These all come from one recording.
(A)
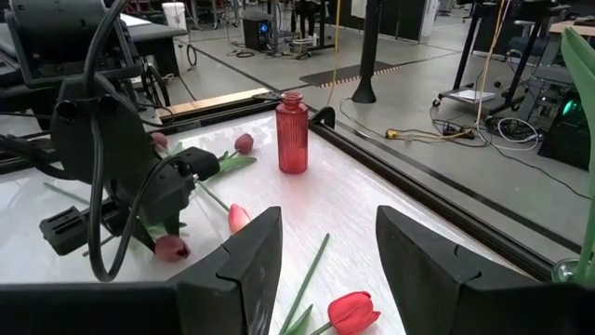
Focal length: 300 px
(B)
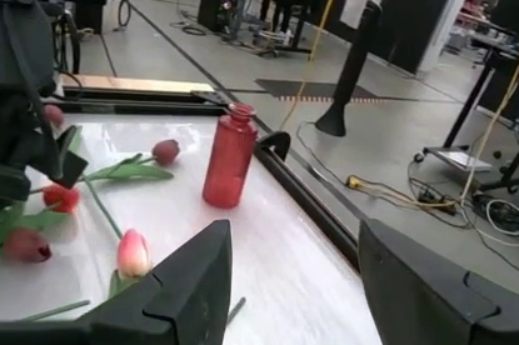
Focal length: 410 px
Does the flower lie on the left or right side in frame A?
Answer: Left
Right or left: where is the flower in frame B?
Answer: Left
